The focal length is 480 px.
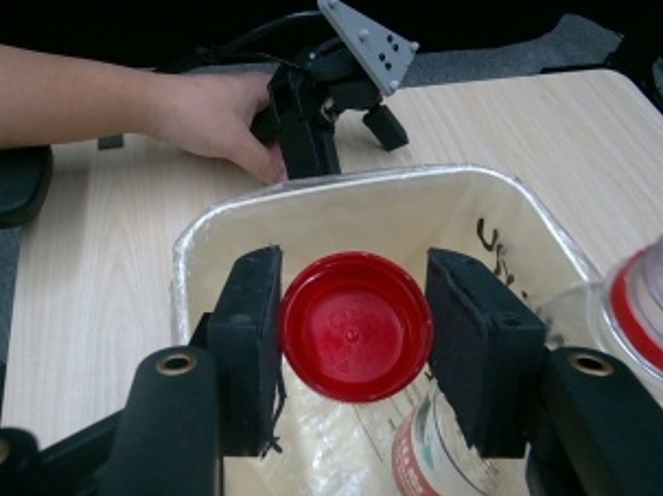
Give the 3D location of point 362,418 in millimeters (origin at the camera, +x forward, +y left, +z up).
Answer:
(288, -18, -104)

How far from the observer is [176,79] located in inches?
13.16

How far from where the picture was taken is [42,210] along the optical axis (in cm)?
35.7

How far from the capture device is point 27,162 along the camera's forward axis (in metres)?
0.316

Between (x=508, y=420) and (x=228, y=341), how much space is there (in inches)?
1.84

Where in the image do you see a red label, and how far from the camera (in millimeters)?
(414,473), 212 millimeters

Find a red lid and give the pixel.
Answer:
[353,339]

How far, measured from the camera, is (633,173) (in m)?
0.441

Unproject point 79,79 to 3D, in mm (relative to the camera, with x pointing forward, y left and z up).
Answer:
(303, 164, 110)

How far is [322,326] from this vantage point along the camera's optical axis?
9.5cm

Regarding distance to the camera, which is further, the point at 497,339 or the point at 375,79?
the point at 375,79

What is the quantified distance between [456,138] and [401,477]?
0.309 m

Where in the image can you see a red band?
[642,337]

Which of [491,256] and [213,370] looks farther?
[491,256]

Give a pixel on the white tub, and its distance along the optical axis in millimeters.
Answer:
(211, 226), 190 millimeters

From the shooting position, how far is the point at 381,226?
23.5 cm

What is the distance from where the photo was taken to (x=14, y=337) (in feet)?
0.987

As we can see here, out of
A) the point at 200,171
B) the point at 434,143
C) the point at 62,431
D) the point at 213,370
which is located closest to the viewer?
the point at 213,370

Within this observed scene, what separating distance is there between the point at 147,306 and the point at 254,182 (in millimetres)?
134

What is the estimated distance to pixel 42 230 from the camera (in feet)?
1.138

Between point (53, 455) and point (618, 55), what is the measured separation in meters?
1.670
